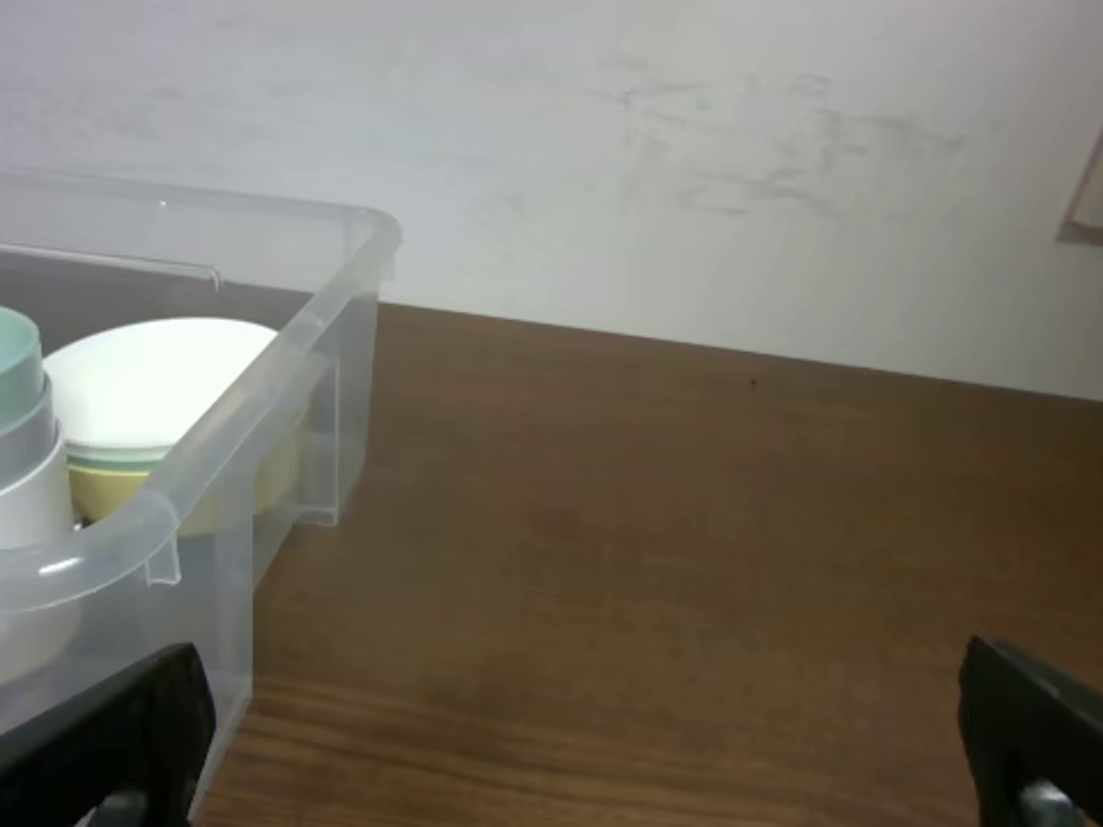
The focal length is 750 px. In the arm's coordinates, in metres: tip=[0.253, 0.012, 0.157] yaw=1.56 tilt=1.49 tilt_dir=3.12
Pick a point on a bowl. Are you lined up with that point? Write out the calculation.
Bowl: pixel (150, 393)
Where the gripper would land if lowered vertically: below the picture
Offset right in the picture ≈ -0.200 m
Offset up in the picture ≈ 0.263 m
Picture right, in the arm's axes = (cos(yaw), sin(yaw)) = (cos(1.56), sin(1.56)) = (0.011, 1.000)
Picture up, in the arm's axes = (-sin(yaw), cos(yaw)) = (-1.000, 0.011)
Move = offset right × picture right + offset up × picture up = -0.200 × (0.011, 1.000) + 0.263 × (-1.000, 0.011) = (-0.265, -0.197) m
Target = tip + move = (0.253, 0.012) + (-0.265, -0.197) = (-0.012, -0.185) m
Length of the move = √((-0.265)² + (-0.197)²) = 0.330 m
Lined up (within 0.02 m)? 0.330 ≥ 0.02, so no
